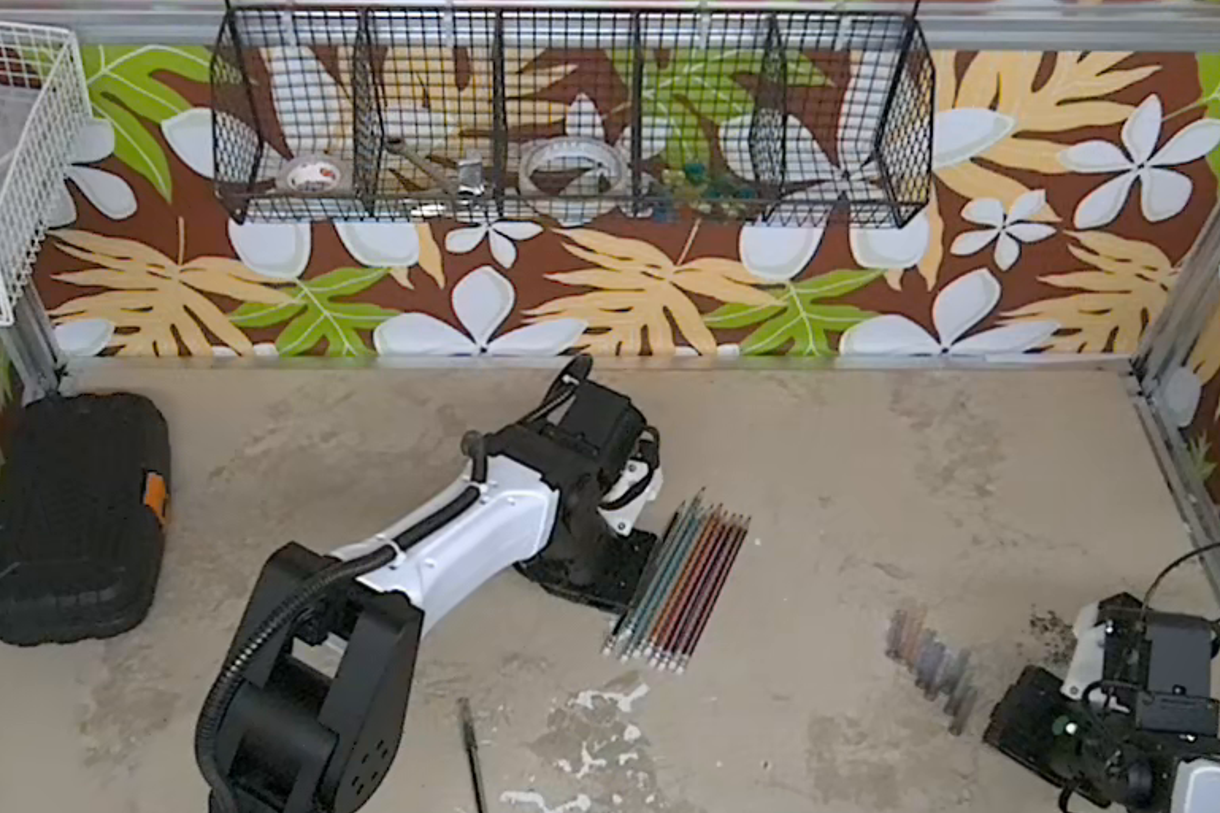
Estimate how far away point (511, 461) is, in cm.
77.2
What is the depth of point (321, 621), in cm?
65.1
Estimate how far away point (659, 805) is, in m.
0.927
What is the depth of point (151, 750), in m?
0.967
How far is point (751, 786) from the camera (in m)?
0.938
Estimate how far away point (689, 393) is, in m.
1.220
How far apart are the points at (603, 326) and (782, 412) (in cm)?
21.0
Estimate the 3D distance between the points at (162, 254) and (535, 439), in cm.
55.0
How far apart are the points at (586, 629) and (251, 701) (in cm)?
44.2
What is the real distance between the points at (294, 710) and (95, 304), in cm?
75.6
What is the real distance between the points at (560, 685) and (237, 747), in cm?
41.1
